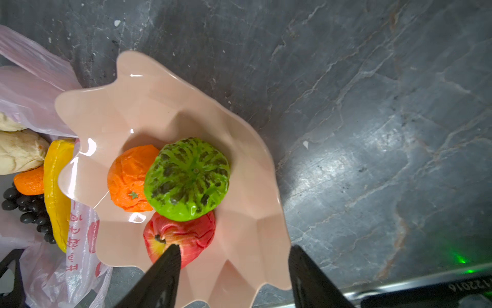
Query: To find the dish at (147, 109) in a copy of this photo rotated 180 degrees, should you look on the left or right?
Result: right
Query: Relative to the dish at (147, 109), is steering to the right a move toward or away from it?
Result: away from
